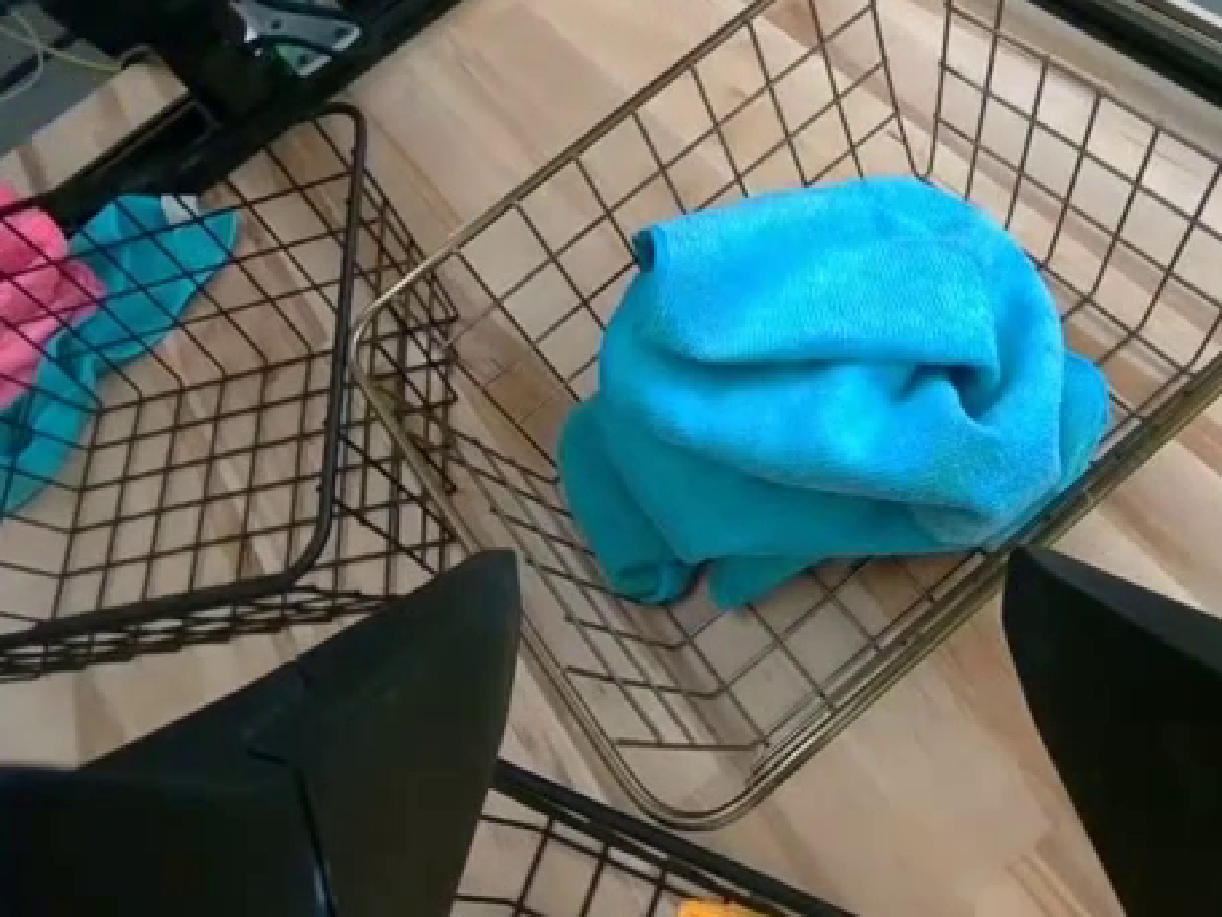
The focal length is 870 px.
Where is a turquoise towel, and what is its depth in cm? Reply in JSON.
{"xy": [850, 408], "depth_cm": 29.2}
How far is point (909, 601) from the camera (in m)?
0.349
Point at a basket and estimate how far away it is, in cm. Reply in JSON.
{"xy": [893, 68], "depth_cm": 46.8}
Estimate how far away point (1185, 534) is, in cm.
33.2
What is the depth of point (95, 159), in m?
0.596
